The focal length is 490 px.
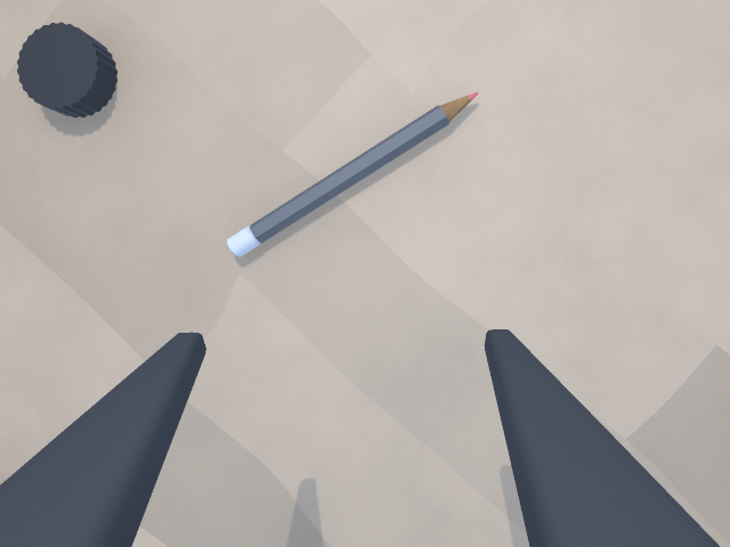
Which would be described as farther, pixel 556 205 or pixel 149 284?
pixel 149 284

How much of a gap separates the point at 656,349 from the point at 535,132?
0.102 metres

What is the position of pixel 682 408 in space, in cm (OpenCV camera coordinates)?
(13.0, 5.5, 19.1)

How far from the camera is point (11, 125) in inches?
9.24

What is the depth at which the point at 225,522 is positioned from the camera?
22.0cm

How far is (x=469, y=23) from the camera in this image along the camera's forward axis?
20.3cm

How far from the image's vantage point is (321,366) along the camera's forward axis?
0.213 metres

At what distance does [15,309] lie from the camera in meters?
0.235

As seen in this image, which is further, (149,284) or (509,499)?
(149,284)

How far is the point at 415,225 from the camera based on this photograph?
0.207 m

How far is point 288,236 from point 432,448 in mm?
110

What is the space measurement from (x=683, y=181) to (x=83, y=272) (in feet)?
0.859

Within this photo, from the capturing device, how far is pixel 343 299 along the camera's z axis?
0.212m

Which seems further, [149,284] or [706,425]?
[149,284]

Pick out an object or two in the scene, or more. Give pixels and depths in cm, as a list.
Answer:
- pencil (346,176): 20.3 cm
- cap (66,71): 21.6 cm

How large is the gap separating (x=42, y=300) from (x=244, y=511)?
13.2 centimetres

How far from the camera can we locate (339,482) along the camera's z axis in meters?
0.212

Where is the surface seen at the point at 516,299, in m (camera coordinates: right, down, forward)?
(0.064, 0.011, 0.201)
